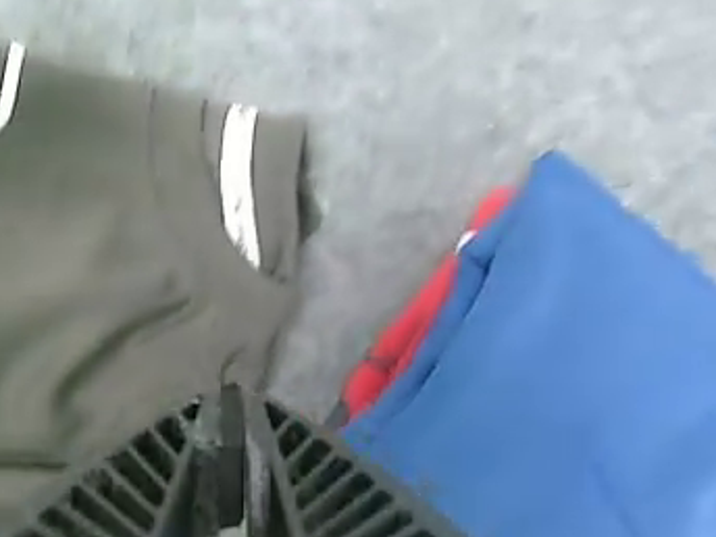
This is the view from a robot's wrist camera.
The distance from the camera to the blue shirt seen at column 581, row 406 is 33 cm.
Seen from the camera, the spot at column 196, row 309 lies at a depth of 34 cm.
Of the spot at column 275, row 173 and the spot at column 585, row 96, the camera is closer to the spot at column 275, row 173.
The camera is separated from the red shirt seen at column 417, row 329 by 35 cm.
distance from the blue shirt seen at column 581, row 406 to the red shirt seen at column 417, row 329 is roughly 6 cm
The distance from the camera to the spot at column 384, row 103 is 39 cm.
